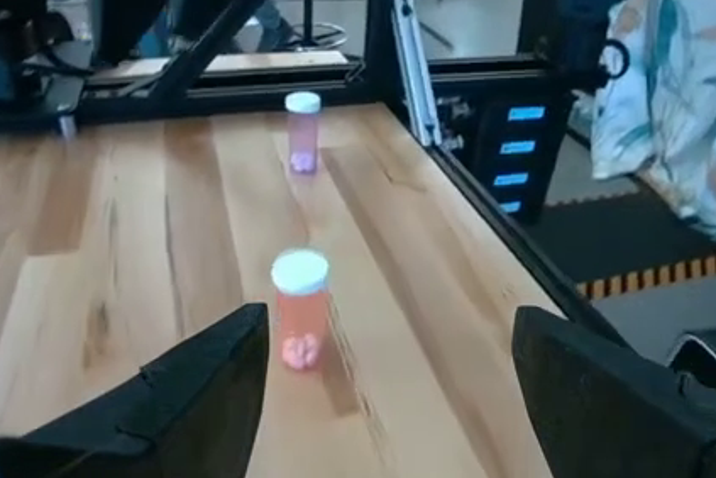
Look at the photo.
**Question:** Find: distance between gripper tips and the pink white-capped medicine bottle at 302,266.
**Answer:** 155 mm

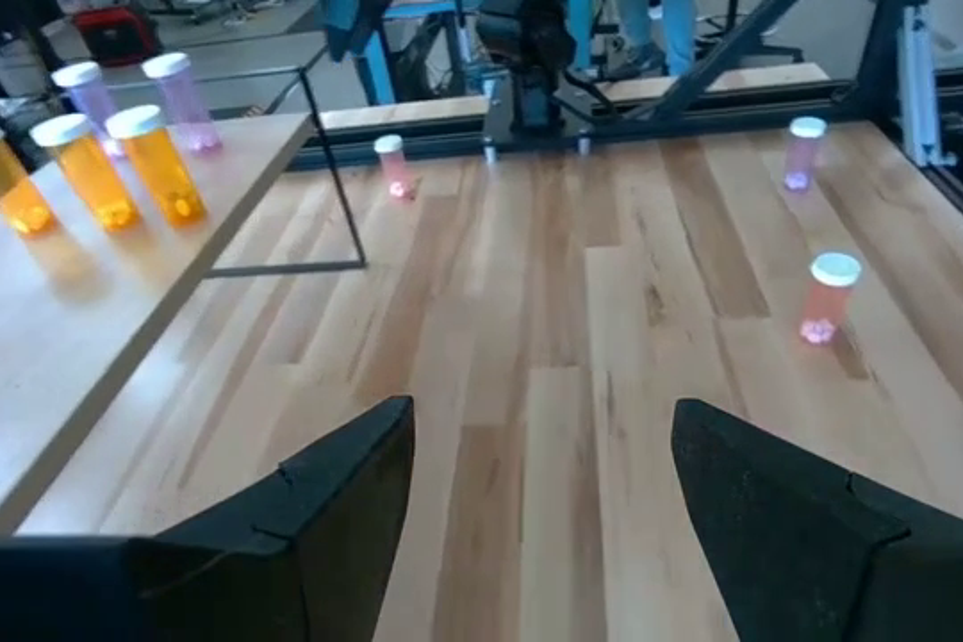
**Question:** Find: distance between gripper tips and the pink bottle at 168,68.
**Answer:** 399 mm

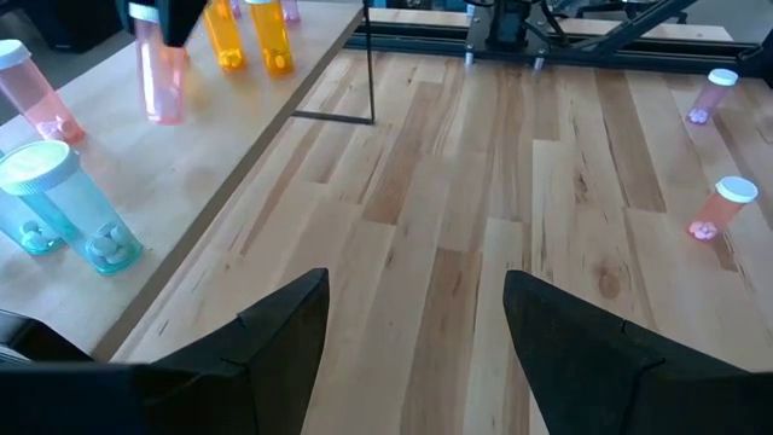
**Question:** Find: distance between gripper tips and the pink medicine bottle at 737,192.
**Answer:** 359 mm

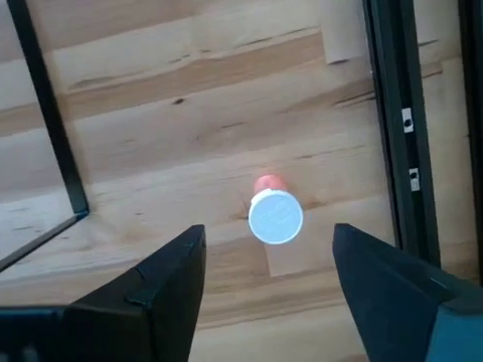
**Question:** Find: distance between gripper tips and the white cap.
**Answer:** 50 mm

